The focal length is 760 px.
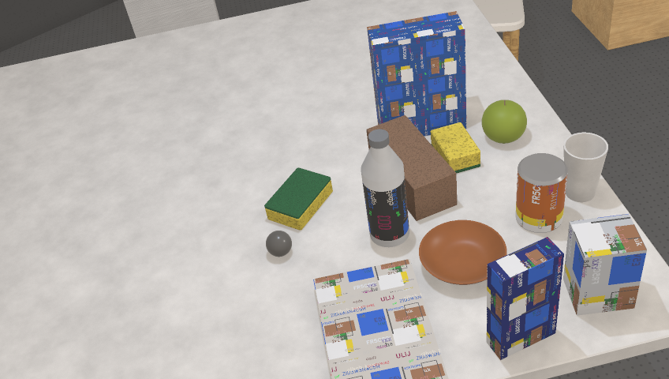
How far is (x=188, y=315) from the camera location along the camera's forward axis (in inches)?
46.18

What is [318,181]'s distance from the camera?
1.313 meters

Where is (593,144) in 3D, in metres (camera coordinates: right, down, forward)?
(0.416, -0.073, 1.219)

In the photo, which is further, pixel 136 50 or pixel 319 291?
pixel 136 50

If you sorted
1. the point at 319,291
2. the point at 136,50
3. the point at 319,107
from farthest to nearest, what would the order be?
the point at 136,50 → the point at 319,107 → the point at 319,291

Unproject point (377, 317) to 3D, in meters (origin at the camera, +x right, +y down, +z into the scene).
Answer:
(0.062, 0.185, 1.095)

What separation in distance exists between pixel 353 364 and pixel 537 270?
0.282m

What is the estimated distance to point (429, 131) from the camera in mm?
1415

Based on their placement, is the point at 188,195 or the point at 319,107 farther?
the point at 319,107

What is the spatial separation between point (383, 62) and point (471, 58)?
358 mm

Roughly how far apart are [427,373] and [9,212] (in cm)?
85.8

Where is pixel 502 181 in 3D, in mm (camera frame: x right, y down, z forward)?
(288, -14, 1305)

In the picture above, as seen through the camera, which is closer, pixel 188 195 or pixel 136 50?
pixel 188 195

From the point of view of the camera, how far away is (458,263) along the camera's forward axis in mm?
1175

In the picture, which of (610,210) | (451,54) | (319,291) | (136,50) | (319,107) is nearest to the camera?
(319,291)

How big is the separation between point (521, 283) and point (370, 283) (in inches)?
10.44

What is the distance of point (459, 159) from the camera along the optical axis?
1.314 metres

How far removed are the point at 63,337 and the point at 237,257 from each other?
0.968 ft

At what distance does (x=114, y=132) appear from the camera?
1562 millimetres

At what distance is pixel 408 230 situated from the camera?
1.230m

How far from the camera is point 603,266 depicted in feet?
3.319

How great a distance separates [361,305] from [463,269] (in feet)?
0.564

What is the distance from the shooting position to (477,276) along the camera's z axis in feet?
3.768
